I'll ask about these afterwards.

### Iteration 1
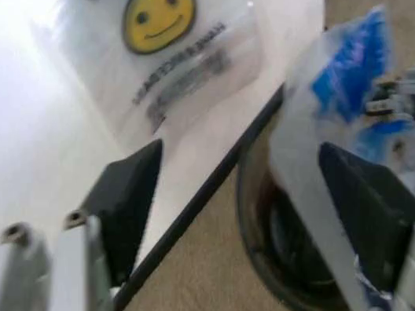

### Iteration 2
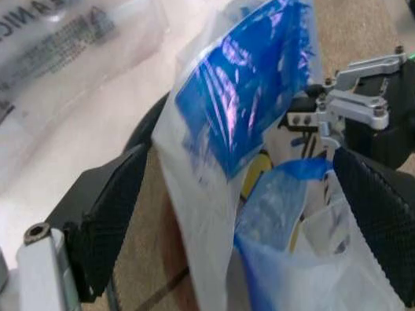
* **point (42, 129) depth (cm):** 39.5
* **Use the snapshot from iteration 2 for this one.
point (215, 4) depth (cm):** 60.7
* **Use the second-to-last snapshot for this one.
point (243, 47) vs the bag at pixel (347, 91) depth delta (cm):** 24.0
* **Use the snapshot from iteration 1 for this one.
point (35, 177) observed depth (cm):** 41.6
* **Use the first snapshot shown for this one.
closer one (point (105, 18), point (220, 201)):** point (105, 18)
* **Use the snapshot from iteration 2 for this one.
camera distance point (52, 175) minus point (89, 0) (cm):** 12.2
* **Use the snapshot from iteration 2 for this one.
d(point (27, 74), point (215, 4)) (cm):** 41.5
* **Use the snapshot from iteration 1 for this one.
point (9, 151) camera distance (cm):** 38.0
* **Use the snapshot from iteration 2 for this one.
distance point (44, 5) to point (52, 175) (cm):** 22.9
